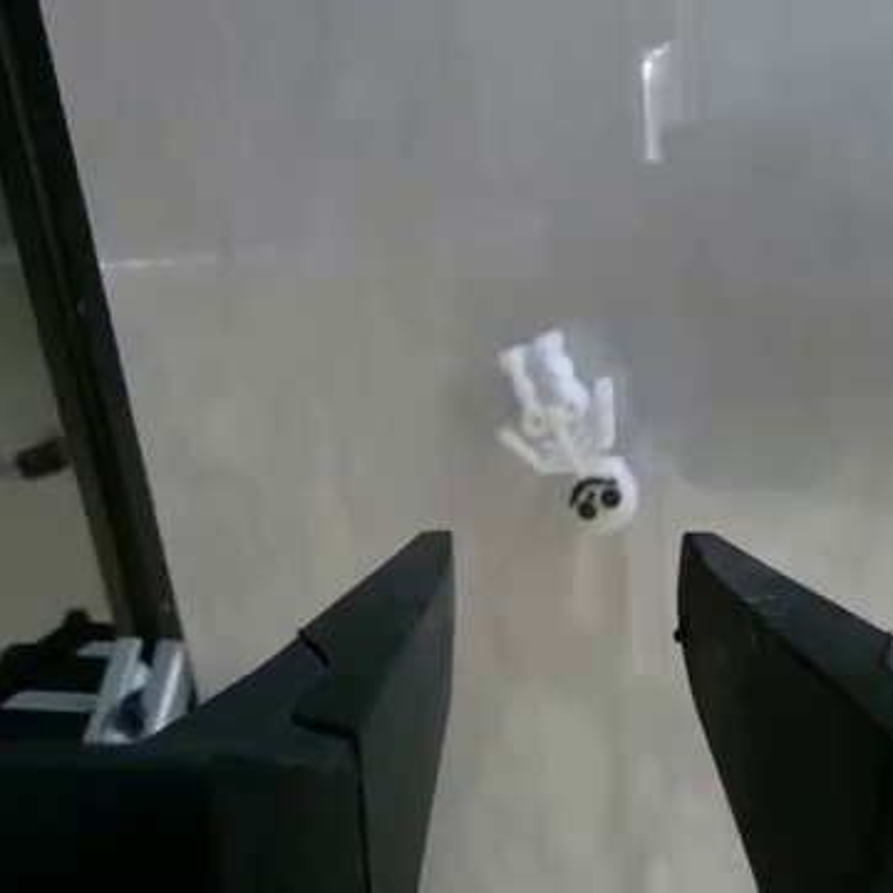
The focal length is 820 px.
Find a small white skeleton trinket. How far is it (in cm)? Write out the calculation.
Pixel: (569, 442)
Opposite edges: (501, 354), (639, 493)
Size in the image = √((639 - 501)² + (493 - 354)²) = 196 px
Physical size ≈ 3.4 cm
Distance from the camera = focal length · physical size / size in the image = 820 · 3.4 / 196 = 14.2 cm
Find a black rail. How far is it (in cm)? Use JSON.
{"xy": [80, 373], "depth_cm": 16.3}
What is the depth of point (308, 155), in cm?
14.0
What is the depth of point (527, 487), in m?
0.146
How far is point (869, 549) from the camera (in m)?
0.134
